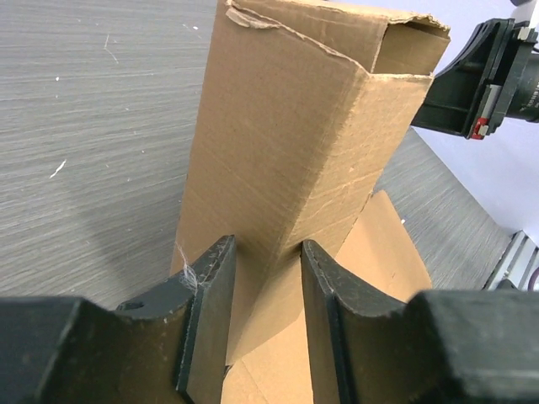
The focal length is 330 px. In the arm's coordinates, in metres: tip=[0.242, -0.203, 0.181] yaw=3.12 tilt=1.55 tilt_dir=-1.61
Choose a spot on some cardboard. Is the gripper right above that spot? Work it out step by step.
Cardboard: at (315, 88)
Spot straight below the gripper: (265, 240)
Offset right in the picture ≈ -0.015 m (measured in the arm's xy plane; from this camera angle, the point appears right of the landing spot)
Offset up in the picture ≈ 0.016 m
Picture right, in the arm's axes = (cos(yaw), sin(yaw)) = (cos(3.12), sin(3.12)) = (-1.000, 0.022)
Picture up, in the arm's axes = (-sin(yaw), cos(yaw)) = (-0.022, -1.000)
Move = offset right × picture right + offset up × picture up = -0.015 × (-1.000, 0.022) + 0.016 × (-0.022, -1.000) = (0.015, -0.016) m
Target = tip + move = (0.242, -0.203) + (0.015, -0.016) = (0.257, -0.219) m
Length of the move = √(0.015² + (-0.016)²) = 0.022 m
Lined up (within 0.02 m)? 0.022 ≥ 0.02, so no
